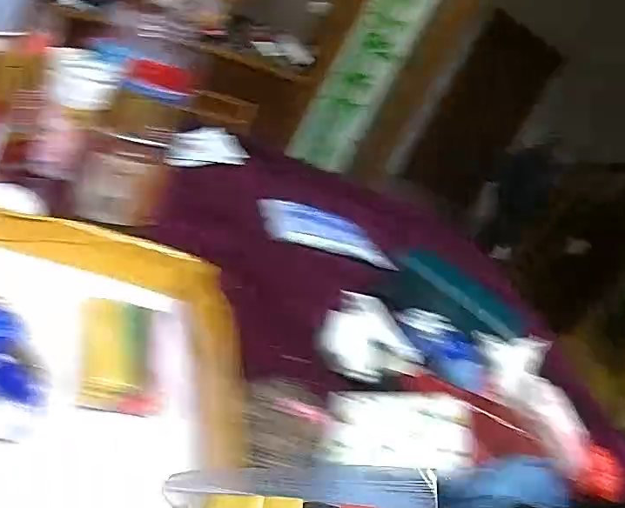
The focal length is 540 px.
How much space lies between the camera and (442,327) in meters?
0.483

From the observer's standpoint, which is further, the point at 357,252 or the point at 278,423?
the point at 357,252

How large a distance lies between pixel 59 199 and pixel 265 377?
0.245 metres

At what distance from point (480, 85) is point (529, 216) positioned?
186.6cm

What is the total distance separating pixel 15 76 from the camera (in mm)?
380

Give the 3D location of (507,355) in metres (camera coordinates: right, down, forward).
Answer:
(0.177, 0.084, 0.457)

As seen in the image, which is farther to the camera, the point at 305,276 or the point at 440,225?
the point at 440,225

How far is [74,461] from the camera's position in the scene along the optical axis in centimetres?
20.9

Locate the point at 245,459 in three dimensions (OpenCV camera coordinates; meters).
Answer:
(-0.029, 0.088, 0.217)

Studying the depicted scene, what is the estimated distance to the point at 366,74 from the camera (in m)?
1.504

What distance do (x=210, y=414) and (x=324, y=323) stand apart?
17.9cm

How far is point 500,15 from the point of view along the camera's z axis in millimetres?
4378

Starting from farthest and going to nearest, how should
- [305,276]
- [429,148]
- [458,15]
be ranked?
[429,148], [458,15], [305,276]

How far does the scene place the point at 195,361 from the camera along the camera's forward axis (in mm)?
308

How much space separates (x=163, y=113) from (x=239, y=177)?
0.270 m

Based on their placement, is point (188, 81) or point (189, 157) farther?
point (189, 157)

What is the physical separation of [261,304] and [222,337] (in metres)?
0.131

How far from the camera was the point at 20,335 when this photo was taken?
0.225 metres

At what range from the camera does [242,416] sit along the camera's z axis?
0.234 metres

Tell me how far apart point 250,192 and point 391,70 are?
1.042 metres

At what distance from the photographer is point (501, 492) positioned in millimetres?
231

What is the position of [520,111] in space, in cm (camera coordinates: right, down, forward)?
(193.5, -146.2, 475.6)

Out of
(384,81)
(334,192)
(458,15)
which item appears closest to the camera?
(334,192)
